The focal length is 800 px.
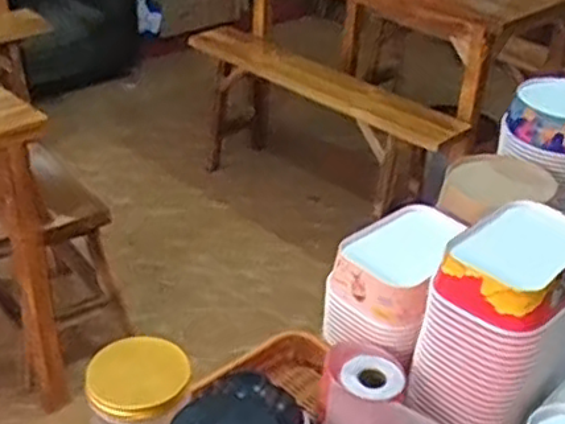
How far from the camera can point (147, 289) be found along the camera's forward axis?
2.040 m

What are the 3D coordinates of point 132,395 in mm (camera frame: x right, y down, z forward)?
(-113, 138, 609)

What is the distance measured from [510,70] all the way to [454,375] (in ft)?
5.536

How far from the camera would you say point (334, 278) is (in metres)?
0.827

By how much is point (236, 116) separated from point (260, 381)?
1.758 metres

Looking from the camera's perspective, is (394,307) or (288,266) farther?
(288,266)

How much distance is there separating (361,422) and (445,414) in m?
0.085

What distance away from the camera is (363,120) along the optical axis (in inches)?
76.87

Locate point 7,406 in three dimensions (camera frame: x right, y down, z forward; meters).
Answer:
(-0.609, 0.430, 1.797)

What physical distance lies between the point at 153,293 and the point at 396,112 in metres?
0.753

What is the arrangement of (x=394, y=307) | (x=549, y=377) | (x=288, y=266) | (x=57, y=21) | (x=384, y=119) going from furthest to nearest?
(x=57, y=21) → (x=288, y=266) → (x=384, y=119) → (x=549, y=377) → (x=394, y=307)

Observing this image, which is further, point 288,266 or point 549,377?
point 288,266

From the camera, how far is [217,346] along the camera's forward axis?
1.967 metres

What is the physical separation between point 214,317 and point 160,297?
0.145 metres

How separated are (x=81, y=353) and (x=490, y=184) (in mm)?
1279

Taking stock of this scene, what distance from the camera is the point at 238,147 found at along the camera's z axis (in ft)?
8.458

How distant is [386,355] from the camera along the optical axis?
2.648 feet

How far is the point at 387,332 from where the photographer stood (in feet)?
2.618

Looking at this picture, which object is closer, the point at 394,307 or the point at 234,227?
the point at 394,307

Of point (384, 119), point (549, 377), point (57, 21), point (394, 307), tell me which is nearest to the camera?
point (394, 307)

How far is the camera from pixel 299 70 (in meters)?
2.033

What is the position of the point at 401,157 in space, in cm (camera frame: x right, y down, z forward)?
(29.4, -13.3, 197.2)

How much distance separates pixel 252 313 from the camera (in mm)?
2039
